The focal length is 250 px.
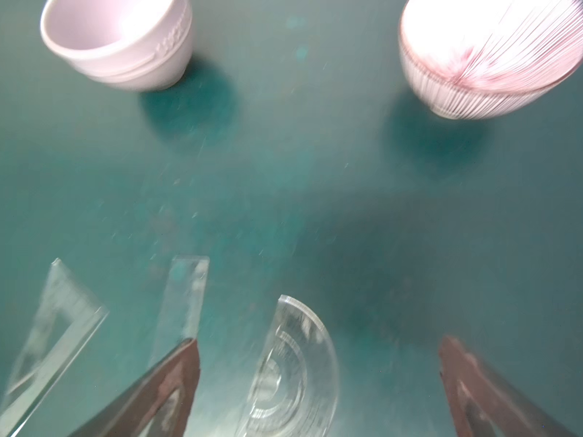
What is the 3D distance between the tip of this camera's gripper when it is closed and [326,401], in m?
0.090

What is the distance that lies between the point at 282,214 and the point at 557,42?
229 mm

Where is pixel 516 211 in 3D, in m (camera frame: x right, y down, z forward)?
(0.171, -0.005, 0.170)

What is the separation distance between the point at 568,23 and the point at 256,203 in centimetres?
25.7

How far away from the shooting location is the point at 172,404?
8.3 centimetres

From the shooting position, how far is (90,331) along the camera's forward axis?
20.5 centimetres

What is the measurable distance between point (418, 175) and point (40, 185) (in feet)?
1.156

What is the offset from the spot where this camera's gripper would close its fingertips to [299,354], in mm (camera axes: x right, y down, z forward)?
(-3, 38, 75)

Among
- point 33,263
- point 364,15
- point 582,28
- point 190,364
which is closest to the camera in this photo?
point 190,364

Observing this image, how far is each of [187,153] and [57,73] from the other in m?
0.215

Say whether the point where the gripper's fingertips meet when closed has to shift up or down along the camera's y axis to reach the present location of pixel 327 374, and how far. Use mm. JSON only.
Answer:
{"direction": "down", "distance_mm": 48}

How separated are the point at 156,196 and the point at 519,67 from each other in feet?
1.027

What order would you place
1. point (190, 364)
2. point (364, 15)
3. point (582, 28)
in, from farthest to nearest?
point (364, 15)
point (582, 28)
point (190, 364)

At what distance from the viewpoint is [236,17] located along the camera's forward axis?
29.0 centimetres

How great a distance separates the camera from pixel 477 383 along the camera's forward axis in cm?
6.8

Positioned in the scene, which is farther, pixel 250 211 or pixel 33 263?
pixel 33 263

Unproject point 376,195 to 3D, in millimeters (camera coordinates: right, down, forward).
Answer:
(70, -17, 194)

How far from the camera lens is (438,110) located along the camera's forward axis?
0.659 ft

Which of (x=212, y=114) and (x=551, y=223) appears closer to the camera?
(x=551, y=223)

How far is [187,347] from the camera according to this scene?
0.092m

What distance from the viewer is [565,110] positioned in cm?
18.6

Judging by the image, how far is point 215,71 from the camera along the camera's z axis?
0.268 metres

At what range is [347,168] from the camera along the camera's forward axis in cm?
20.6

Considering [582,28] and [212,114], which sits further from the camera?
[212,114]

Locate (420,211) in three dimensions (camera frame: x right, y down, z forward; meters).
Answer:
(0.102, -0.005, 0.183)

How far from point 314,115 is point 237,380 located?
0.689 ft

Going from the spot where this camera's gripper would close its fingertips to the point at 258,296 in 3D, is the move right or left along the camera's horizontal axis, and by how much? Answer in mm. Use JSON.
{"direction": "left", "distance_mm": 33}
